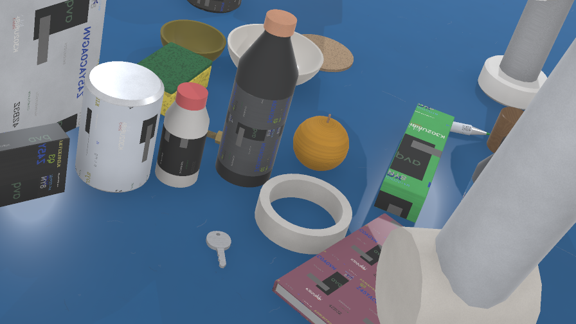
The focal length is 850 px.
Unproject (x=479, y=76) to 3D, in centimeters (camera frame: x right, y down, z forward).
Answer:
(27.0, -12.0, 119.7)

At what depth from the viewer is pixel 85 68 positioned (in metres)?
0.861

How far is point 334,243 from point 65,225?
25.7 cm

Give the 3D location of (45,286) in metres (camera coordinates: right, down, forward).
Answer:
(-0.204, 0.105, 0.715)

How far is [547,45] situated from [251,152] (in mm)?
490

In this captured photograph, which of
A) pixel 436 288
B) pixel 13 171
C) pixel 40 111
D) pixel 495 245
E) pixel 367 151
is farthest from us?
pixel 367 151

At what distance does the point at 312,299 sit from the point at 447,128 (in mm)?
340

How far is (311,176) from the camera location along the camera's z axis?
887mm

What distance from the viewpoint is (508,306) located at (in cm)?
53.5

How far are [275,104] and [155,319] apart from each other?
24.2cm

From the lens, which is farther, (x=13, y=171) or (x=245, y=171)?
(x=245, y=171)

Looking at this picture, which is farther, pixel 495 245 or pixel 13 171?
pixel 13 171

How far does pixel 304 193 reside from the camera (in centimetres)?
88.9

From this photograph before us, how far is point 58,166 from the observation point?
0.789 meters

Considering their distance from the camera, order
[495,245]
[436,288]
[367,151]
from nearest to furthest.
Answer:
[495,245] < [436,288] < [367,151]

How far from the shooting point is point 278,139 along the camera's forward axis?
2.846 feet

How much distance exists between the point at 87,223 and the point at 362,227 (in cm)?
27.1

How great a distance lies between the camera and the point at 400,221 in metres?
0.901

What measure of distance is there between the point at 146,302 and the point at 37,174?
16.3 cm

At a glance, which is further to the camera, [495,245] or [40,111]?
[40,111]

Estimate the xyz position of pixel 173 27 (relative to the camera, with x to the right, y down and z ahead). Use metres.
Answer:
(-0.144, -0.170, 1.072)

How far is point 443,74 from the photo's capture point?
1198 mm

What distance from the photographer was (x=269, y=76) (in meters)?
0.810
